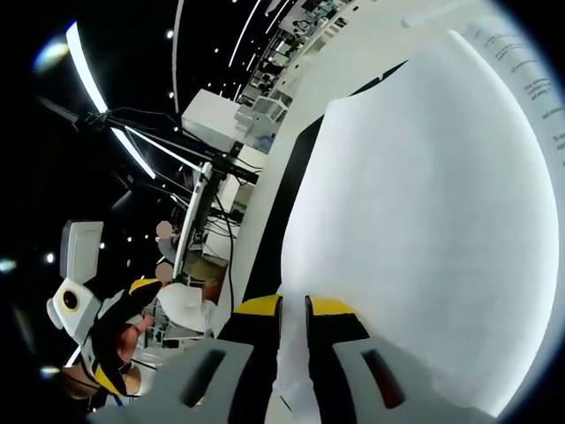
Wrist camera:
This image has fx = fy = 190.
Of the point at column 200, row 188 and the point at column 350, row 253, which has the smaller depth?

The point at column 350, row 253.

How far is the point at column 400, row 246 located from the point at column 419, row 176 (cm)?

3 centimeters.

Can you tell me which is farther away, the point at column 261, row 98 or the point at column 416, row 174?

The point at column 261, row 98.

At what distance from the camera does the point at column 356, row 129 appear (cm)?

14 centimeters.

depth of the point at column 419, row 176
Use cm.

7 centimeters.

Along the viewing direction, how far away is the point at column 400, row 246 (cm)?

7 centimeters.

How far is the point at column 261, row 98 away from the point at column 350, row 253 (cm)?

312 centimeters.

